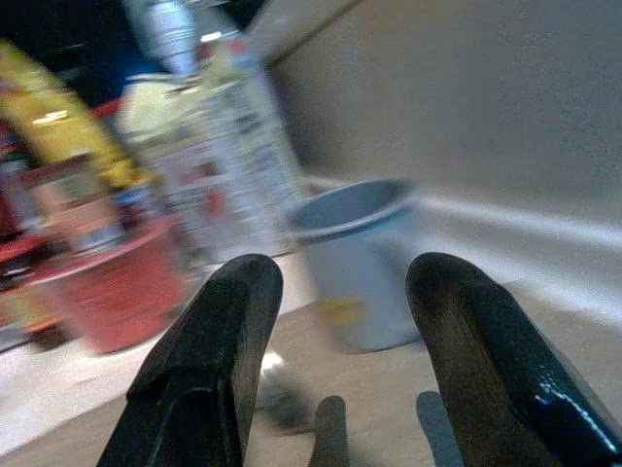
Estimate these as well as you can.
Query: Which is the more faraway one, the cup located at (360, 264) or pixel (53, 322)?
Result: pixel (53, 322)
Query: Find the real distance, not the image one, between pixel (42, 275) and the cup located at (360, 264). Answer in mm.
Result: 263
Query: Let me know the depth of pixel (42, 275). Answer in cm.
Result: 30.9
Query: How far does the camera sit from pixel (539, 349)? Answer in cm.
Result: 6.1
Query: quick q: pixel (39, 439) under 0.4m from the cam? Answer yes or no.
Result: Yes.
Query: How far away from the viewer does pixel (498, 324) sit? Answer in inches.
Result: 2.6
